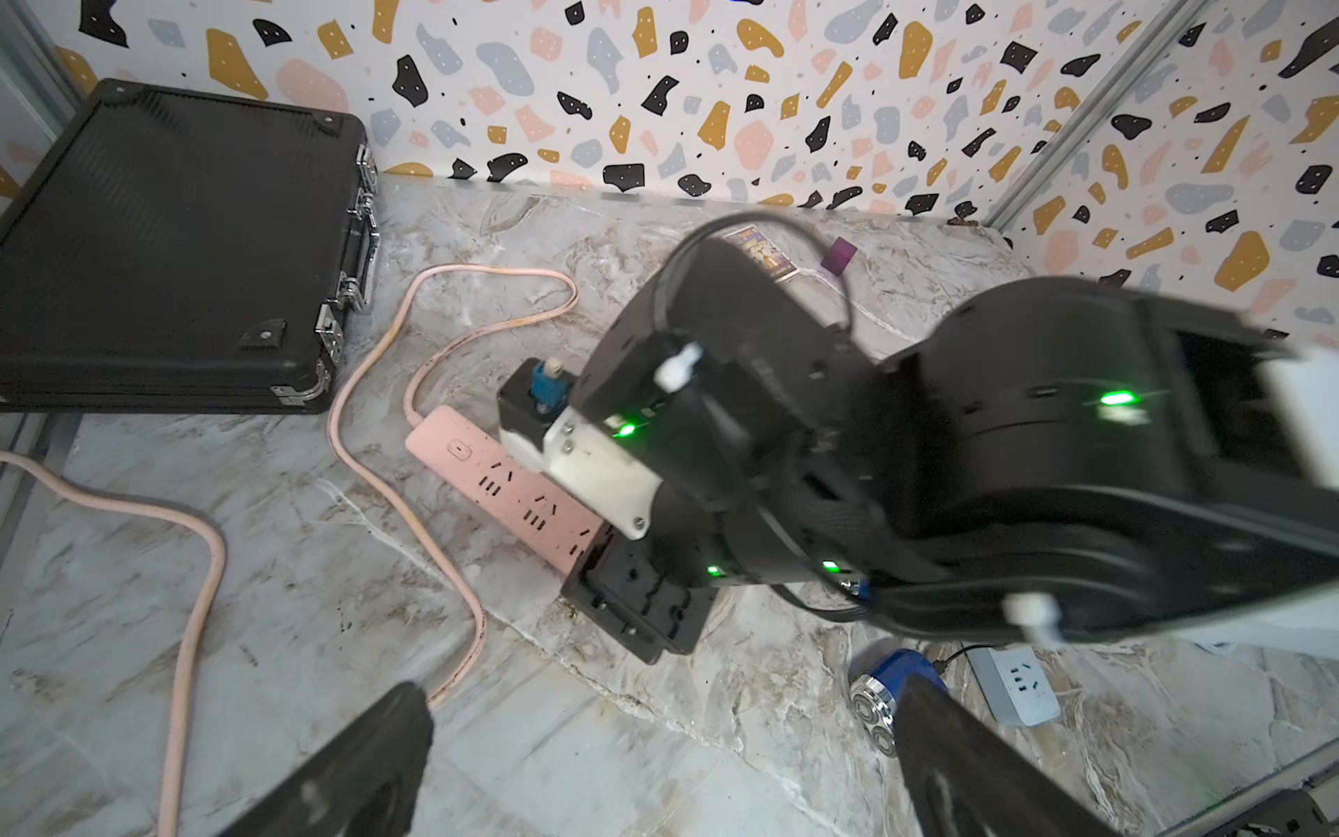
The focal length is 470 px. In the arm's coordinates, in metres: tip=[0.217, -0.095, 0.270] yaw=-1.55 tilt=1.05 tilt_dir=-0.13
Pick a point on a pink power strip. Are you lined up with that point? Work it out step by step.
Pink power strip: at (532, 507)
Going straight down, the gripper lands at: (564, 735)
Error right in the picture ≈ -0.039 m
Error up in the picture ≈ 0.134 m
Picture right, in the arm's axes = (cos(yaw), sin(yaw)) = (cos(-1.55), sin(-1.55)) = (0.021, -1.000)
Picture up, in the arm's axes = (-sin(yaw), cos(yaw)) = (1.000, 0.021)
Move = error right × picture right + error up × picture up = -0.039 × (0.021, -1.000) + 0.134 × (1.000, 0.021) = (0.133, 0.042) m
Target = tip + move = (0.217, -0.095) + (0.133, 0.042) = (0.350, -0.053) m
Distance to move = √(0.133² + 0.042²) = 0.139 m
Lined up (within 0.02 m)? 0.139 ≥ 0.02, so no
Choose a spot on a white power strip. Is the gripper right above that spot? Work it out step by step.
White power strip: at (1011, 675)
Going straight down, the gripper lands at: (564, 735)
Error right in the picture ≈ 0.346 m
Error up in the picture ≈ 0.037 m
Picture right, in the arm's axes = (cos(yaw), sin(yaw)) = (cos(-1.55), sin(-1.55)) = (0.021, -1.000)
Picture up, in the arm's axes = (-sin(yaw), cos(yaw)) = (1.000, 0.021)
Move = error right × picture right + error up × picture up = 0.346 × (0.021, -1.000) + 0.037 × (1.000, 0.021) = (0.044, -0.345) m
Target = tip + move = (0.217, -0.095) + (0.044, -0.345) = (0.261, -0.440) m
Distance to move = √(0.044² + (-0.345)²) = 0.348 m
Lined up (within 0.02 m)? 0.348 ≥ 0.02, so no
